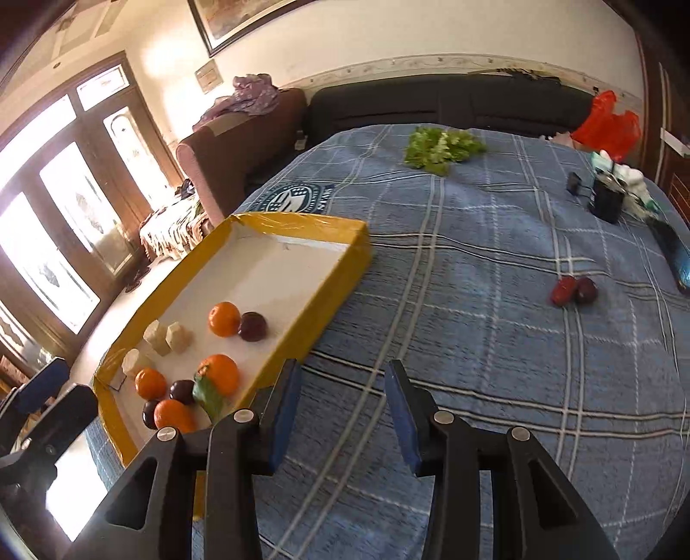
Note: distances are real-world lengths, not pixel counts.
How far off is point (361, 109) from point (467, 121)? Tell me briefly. Around 0.60 m.
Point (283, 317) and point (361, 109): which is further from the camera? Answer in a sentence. My answer is point (361, 109).
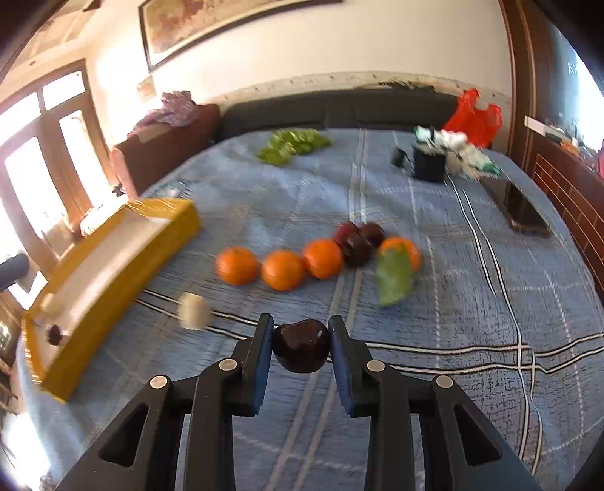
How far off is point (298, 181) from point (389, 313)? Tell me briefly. Around 0.24 m.
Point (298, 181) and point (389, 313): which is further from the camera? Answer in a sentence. My answer is point (298, 181).
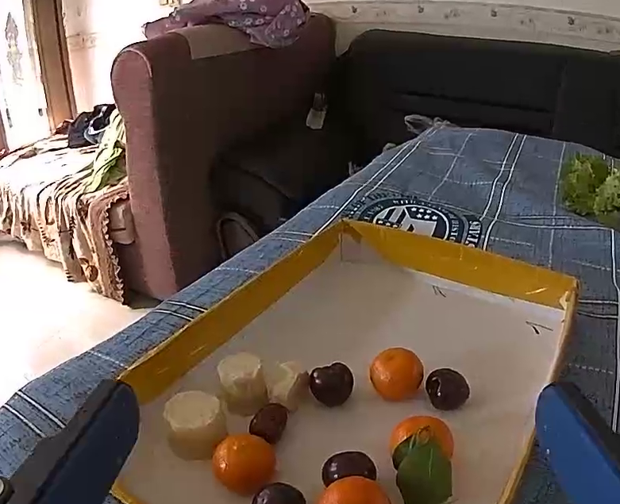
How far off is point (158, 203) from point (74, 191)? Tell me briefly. Around 0.54 m.
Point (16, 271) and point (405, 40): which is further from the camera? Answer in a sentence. My answer is point (16, 271).
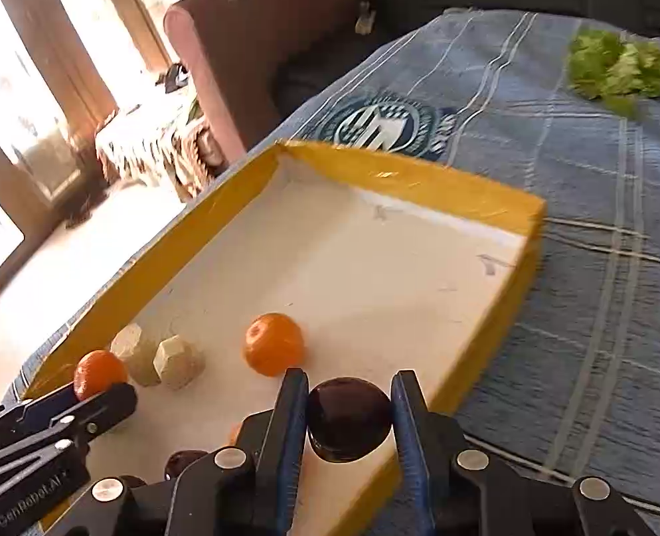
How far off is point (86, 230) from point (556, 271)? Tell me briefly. Around 2.66 m.
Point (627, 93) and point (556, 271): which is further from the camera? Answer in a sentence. My answer is point (627, 93).
